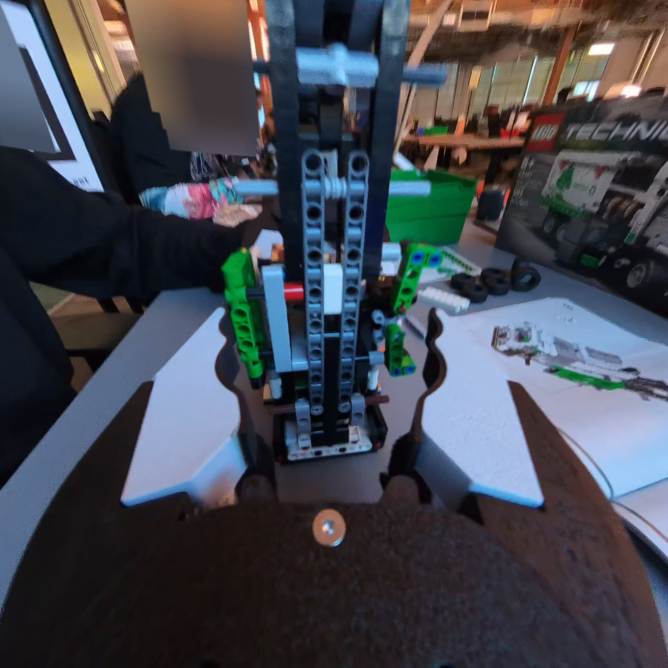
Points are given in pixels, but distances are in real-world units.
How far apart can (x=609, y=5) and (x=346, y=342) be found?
26.202ft

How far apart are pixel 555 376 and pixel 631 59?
26.390ft

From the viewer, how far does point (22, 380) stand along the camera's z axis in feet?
0.870

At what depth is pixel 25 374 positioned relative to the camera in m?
0.269

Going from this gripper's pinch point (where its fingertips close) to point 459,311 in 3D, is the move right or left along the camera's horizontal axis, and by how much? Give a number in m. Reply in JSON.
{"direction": "right", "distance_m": 0.147}

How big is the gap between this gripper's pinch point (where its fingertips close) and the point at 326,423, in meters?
0.067

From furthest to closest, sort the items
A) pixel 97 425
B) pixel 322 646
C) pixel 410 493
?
pixel 97 425 → pixel 410 493 → pixel 322 646

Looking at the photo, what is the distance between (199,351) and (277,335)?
0.034m

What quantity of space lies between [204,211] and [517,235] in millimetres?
785

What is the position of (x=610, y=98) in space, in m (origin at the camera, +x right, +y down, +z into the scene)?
(0.303, -0.258, 0.307)

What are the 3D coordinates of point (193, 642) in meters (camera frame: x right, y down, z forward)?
(-0.019, 0.042, 0.038)

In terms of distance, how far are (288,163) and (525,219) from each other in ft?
1.529

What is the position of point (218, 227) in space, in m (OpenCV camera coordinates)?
(-0.152, -0.141, 0.369)

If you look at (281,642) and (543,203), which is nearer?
(281,642)

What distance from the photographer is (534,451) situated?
2.60 inches

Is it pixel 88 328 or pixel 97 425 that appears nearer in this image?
pixel 97 425

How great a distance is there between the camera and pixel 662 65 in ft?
14.520

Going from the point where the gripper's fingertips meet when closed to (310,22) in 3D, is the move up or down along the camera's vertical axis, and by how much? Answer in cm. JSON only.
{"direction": "up", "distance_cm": 6.6}

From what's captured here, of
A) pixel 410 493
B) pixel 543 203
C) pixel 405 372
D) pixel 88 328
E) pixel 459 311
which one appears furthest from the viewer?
pixel 88 328

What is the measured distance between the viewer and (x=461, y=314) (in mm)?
322

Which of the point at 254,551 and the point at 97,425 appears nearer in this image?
the point at 254,551

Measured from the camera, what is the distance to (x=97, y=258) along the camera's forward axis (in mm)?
359

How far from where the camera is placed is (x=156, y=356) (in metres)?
0.287

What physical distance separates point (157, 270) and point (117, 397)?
20.8 centimetres

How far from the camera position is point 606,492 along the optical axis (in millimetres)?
151

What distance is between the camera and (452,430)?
71 mm

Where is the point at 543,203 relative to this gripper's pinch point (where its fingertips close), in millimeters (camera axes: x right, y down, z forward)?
(295, -169, 241)
